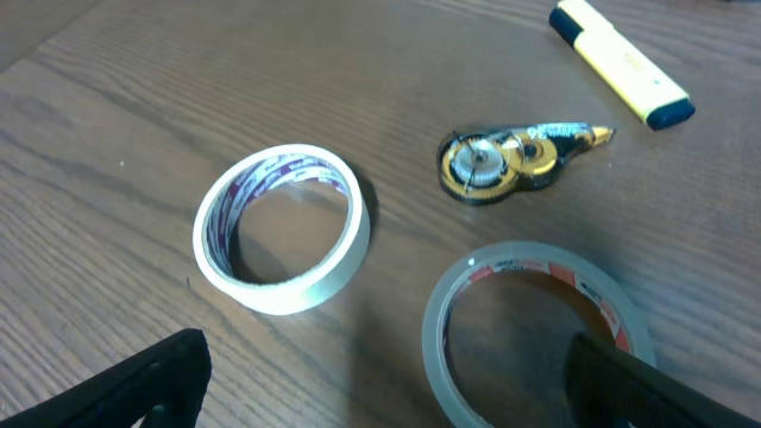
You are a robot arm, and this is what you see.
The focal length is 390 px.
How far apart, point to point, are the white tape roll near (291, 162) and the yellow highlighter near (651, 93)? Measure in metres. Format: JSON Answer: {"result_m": 0.210}
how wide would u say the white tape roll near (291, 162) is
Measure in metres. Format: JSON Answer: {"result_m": 0.088}
